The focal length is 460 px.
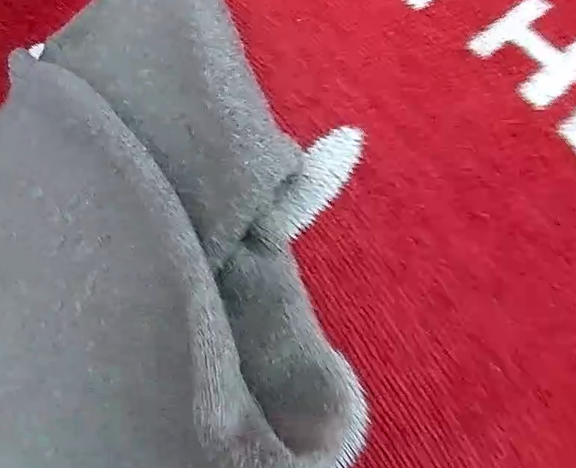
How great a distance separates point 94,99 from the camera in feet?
0.536

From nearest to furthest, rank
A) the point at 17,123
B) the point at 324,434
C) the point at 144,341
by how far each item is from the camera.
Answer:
the point at 324,434
the point at 144,341
the point at 17,123

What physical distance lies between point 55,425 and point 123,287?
2.86 inches

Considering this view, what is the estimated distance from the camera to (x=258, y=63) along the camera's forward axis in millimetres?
139

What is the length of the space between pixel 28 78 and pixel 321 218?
7.36 inches

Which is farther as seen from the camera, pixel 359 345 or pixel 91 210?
pixel 91 210

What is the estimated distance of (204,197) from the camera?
132 millimetres

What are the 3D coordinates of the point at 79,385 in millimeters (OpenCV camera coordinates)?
(-80, 55, 155)

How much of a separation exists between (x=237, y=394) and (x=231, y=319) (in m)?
0.030

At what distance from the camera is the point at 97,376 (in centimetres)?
15.1

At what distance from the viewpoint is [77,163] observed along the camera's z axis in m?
0.168

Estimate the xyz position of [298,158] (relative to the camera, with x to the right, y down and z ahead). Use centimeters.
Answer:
(0.3, -2.0, 12.1)

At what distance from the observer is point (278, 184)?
122mm

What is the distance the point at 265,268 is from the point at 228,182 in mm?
26

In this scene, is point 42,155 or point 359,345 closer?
point 359,345

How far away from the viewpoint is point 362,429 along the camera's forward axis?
10.3 cm

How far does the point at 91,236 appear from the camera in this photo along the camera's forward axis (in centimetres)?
16.0

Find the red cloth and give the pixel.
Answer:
[536,315]
